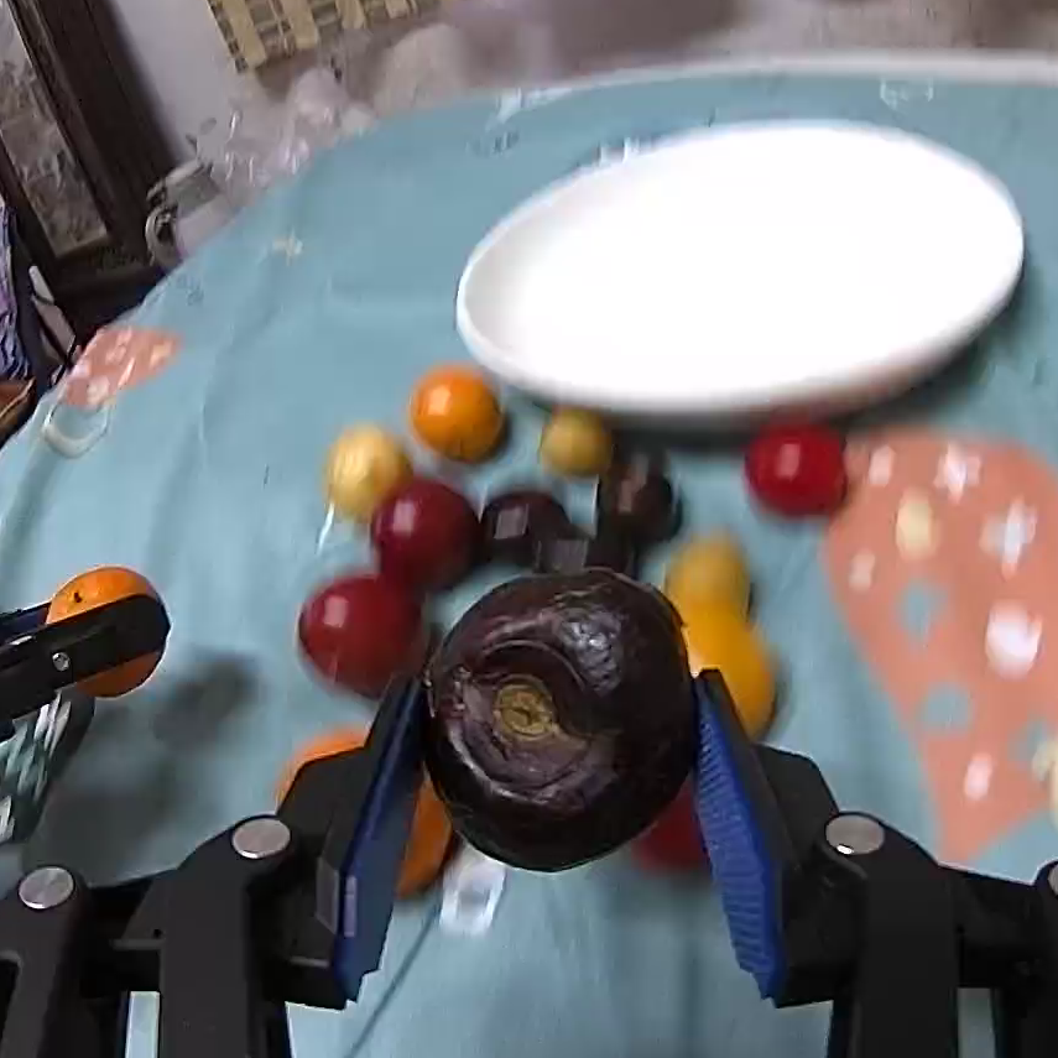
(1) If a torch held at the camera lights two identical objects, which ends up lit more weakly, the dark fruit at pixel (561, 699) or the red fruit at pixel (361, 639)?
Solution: the red fruit
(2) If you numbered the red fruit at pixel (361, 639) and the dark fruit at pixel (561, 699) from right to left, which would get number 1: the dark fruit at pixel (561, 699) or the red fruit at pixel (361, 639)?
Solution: the dark fruit
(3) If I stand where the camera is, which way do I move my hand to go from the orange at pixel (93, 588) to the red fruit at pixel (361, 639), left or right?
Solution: right
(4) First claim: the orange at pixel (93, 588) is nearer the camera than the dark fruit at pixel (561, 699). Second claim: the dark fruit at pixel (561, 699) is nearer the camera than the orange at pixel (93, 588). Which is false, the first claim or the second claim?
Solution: the first claim
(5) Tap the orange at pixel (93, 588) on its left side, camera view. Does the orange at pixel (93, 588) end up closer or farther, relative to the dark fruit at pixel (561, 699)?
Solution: closer
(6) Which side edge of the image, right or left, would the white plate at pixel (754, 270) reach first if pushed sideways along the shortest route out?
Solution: right
